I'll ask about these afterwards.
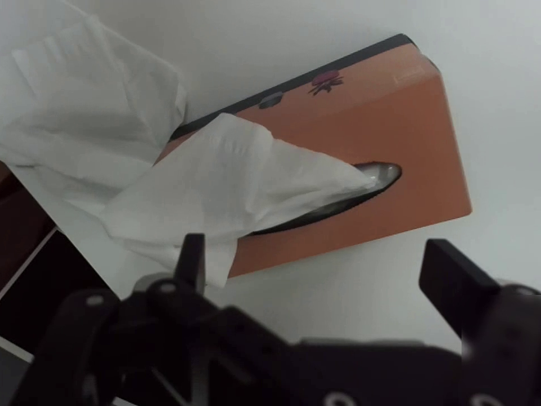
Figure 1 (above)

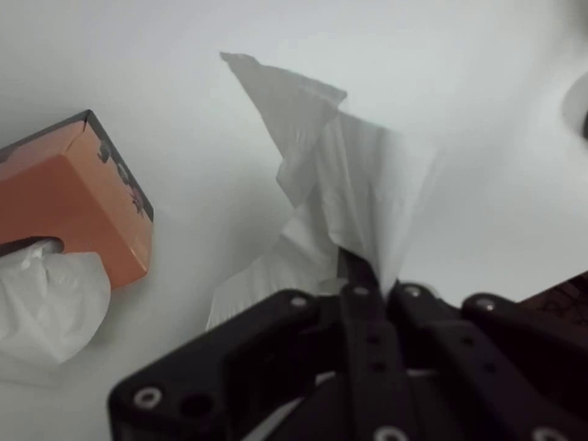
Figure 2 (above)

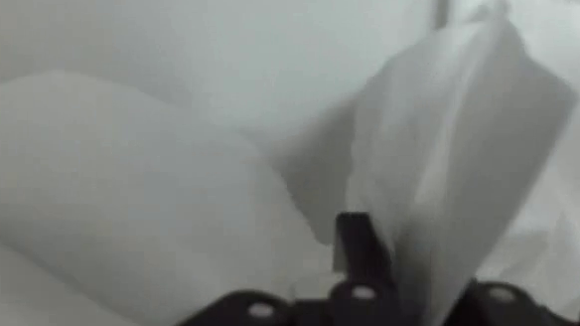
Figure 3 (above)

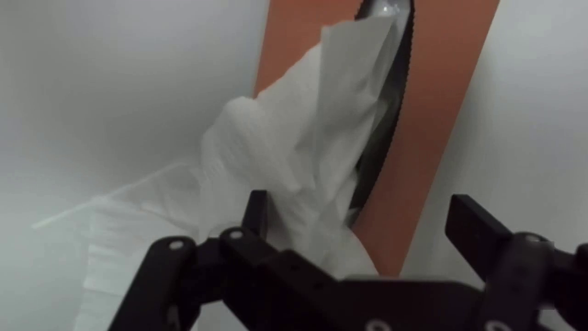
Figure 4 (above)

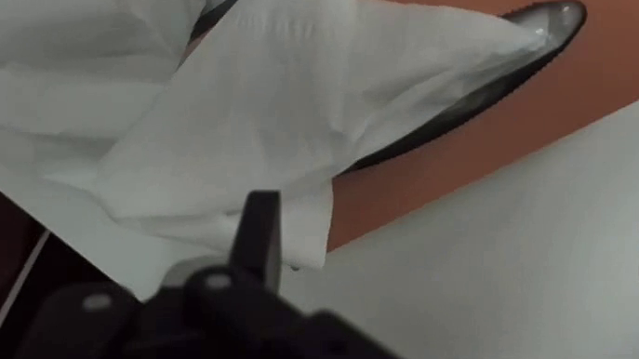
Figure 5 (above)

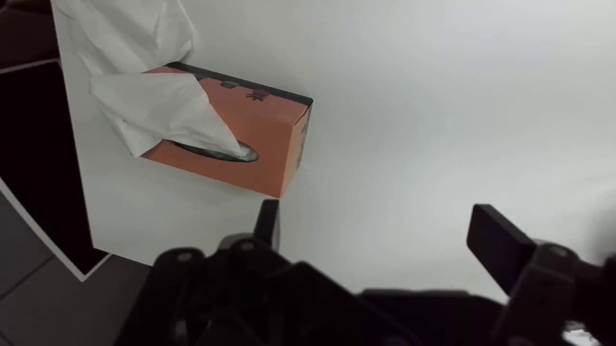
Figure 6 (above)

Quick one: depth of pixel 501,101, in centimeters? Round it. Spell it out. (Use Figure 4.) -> Thirty-three centimetres.
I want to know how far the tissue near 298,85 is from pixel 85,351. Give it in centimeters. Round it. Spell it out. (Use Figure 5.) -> Nineteen centimetres.
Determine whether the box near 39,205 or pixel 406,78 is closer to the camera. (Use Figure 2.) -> The box near 39,205.
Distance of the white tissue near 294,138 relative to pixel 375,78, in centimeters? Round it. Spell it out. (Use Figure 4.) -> Five centimetres.
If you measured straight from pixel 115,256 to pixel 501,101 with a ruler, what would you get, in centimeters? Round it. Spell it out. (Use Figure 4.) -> Forty-one centimetres.
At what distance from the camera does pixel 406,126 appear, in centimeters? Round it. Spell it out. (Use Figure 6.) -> Fifty-five centimetres.
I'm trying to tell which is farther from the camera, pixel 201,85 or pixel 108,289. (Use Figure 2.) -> Pixel 201,85.
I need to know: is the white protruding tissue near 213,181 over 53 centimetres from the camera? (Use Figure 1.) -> No.
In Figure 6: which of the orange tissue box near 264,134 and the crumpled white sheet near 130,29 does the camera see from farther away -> The crumpled white sheet.
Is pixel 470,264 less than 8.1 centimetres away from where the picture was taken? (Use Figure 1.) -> No.
